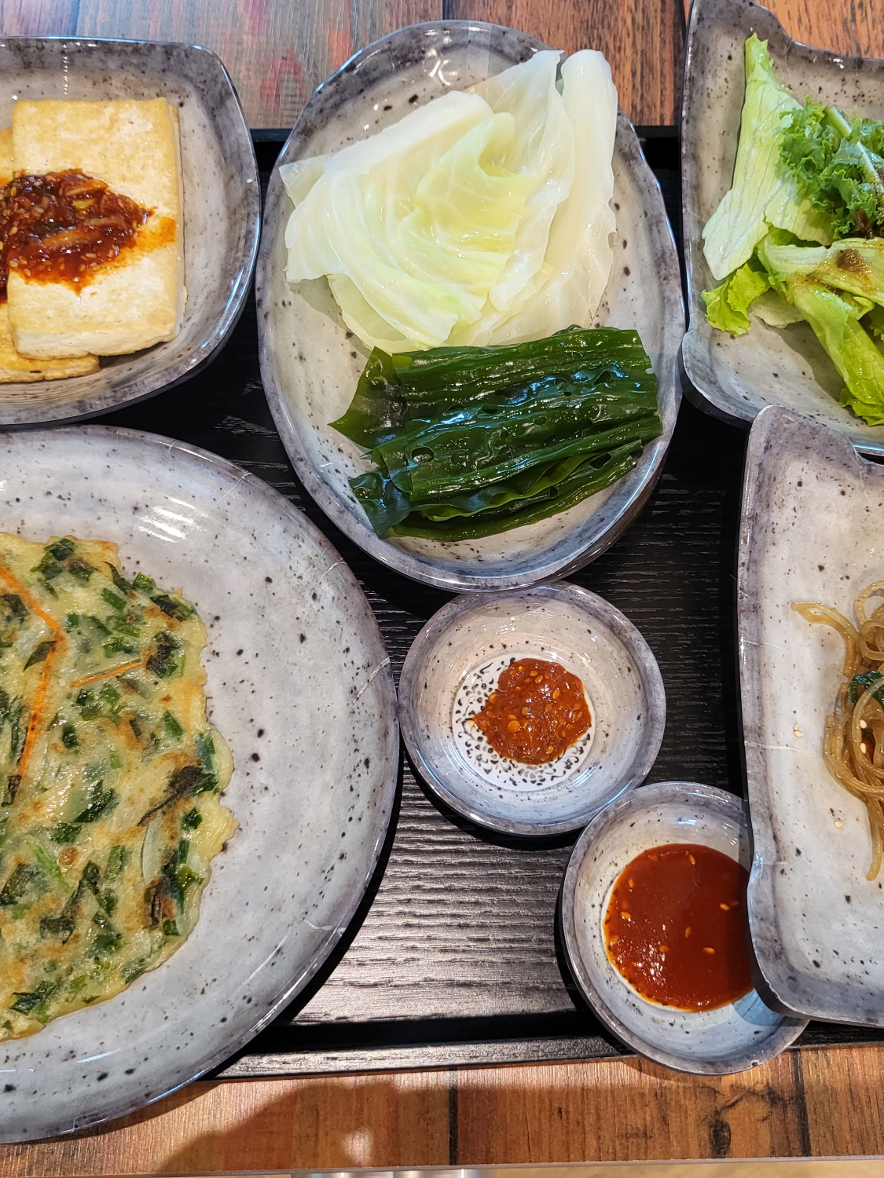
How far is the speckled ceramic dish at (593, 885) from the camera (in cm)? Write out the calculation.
Edges: (640, 786), (721, 1073)
Actual size ≈ 9.5 cm
Apparent size = √((721 − 640)² + (1073 − 786)²) = 298 px
Focal length ≈ 1180 px
Depth = focal length × actual size / apparent size = 1180 × 9.5 / 298 = 37.6 cm
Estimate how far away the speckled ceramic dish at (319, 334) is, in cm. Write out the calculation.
Edges: (470, 21), (470, 592)
Actual size ≈ 21.6 cm
Apparent size = 592 − 21 = 571 px
Depth = focal length × actual size / apparent size = 1180 × 21.6 / 571 = 44.6 cm
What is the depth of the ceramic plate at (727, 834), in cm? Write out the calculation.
Edges: (632, 789), (713, 1075)
Actual size ≈ 9.5 cm
Apparent size = √((713 − 632)² + (1075 − 789)²) = 297 px
Depth = focal length × actual size / apparent size = 1180 × 9.5 / 297 = 37.7 cm
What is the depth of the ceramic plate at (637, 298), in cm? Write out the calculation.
Edges: (465, 21), (465, 593)
Actual size ≈ 21.6 cm
Apparent size = 593 − 21 = 572 px
Depth = focal length × actual size / apparent size = 1180 × 21.6 / 572 = 44.6 cm
